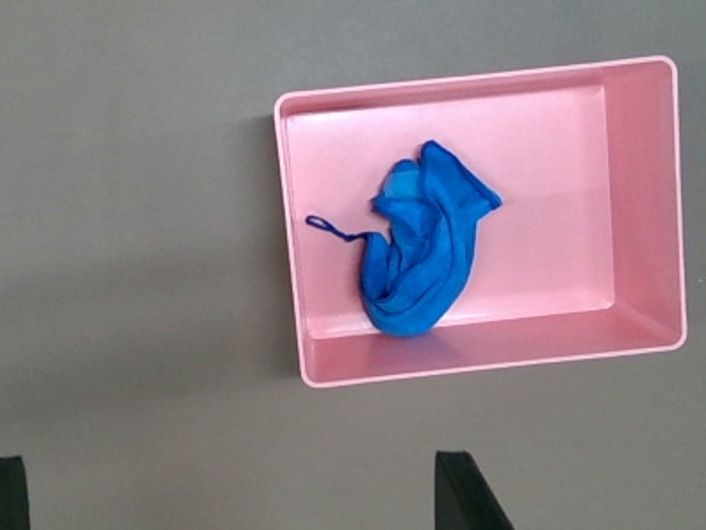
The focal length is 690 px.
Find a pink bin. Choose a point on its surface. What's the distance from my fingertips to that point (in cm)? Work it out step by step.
Where the fingertips would meet: at (231, 466), depth ≈ 16.4 cm
Pink bin: at (580, 257), depth ≈ 66.1 cm
Forward = object depth - fingertip depth = 66.1 - 16.4 = 49.7 cm
Right of the fingertips ≈ 30.3 cm
Down from the fingertips ≈ -1.9 cm
Total distance = √(forward² + right² + down²) = √(49.7² + 30.3² + (-1.9)²) = 58.2 cm
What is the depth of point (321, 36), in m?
0.637
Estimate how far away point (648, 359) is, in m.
0.677
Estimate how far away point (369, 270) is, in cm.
63.9
